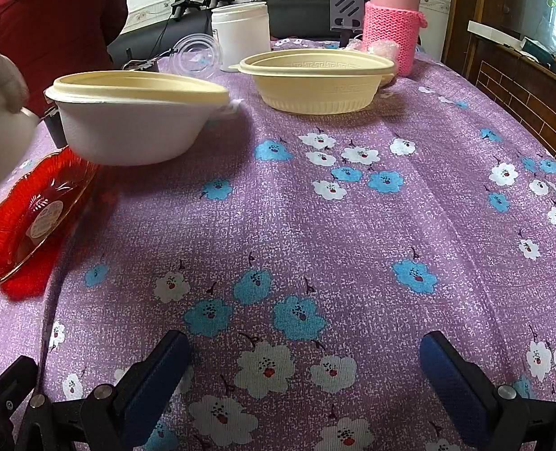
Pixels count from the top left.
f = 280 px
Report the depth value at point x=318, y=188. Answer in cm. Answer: Approx. 17.0 cm.
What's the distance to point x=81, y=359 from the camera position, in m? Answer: Approx. 0.105 m.
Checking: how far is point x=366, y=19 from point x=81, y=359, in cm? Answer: Approx. 45.4 cm.
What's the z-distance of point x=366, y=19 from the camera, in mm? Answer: Approx. 288 mm.
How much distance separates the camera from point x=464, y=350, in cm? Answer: Approx. 9.3 cm.
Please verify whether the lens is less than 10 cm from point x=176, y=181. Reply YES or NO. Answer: NO.
